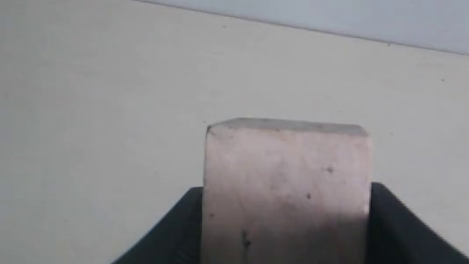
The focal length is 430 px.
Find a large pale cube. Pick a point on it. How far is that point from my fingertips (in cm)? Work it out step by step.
Where the fingertips would meet: at (285, 219), depth ≈ 12.0 cm
Large pale cube: at (286, 191), depth ≈ 9.8 cm
Ahead = object depth - fingertip depth = 9.8 - 12.0 = -2.2 cm
Right of the fingertips ≈ 0.0 cm
Down from the fingertips ≈ -1.3 cm
Total distance = √(ahead² + right² + down²) = √((-2.2)² + 0.0² + (-1.3)²) = 2.6 cm
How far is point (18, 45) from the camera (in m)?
0.548
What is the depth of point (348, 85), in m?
0.454
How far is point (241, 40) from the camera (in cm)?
49.7
